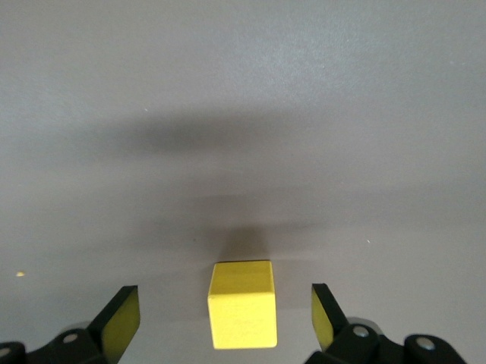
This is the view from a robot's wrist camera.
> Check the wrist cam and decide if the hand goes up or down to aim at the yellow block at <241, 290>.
down
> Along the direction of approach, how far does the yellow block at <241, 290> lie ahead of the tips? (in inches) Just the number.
2.2
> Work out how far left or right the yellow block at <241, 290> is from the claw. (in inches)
right: 0.4
